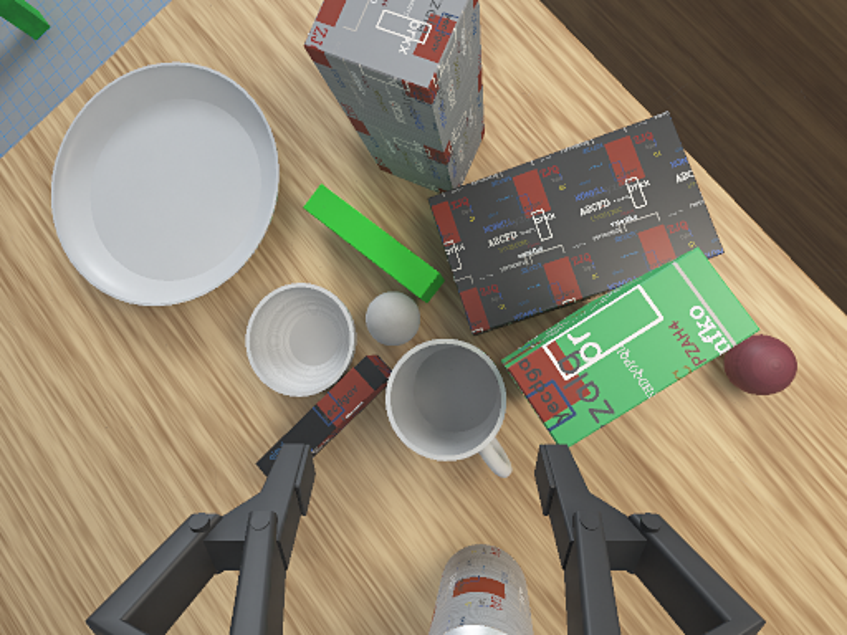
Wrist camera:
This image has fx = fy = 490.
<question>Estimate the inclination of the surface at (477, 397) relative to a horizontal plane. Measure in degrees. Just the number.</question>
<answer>0</answer>
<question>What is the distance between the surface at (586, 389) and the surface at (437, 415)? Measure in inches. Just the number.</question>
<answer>8.5</answer>
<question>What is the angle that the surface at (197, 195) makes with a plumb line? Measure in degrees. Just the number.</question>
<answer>90</answer>
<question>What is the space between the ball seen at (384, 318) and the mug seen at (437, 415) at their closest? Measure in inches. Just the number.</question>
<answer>0.6</answer>
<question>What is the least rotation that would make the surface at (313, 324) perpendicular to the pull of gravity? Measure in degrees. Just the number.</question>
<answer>0</answer>
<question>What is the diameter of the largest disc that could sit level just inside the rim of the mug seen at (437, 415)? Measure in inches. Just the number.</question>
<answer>2.8</answer>
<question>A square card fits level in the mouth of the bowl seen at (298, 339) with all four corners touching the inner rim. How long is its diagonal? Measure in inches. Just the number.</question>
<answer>3.2</answer>
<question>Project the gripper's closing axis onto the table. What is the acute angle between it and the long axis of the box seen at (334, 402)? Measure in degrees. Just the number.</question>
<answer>44</answer>
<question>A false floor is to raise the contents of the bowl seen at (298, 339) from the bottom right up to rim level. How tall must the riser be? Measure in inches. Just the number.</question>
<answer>1.2</answer>
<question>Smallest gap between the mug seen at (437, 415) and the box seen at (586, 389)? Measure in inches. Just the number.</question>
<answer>0.2</answer>
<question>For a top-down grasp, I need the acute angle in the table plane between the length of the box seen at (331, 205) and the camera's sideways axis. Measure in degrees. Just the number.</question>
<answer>38</answer>
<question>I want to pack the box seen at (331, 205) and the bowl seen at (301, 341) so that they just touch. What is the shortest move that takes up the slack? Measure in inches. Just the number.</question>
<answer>1.5</answer>
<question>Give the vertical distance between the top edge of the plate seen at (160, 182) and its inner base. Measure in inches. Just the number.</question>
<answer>0.7</answer>
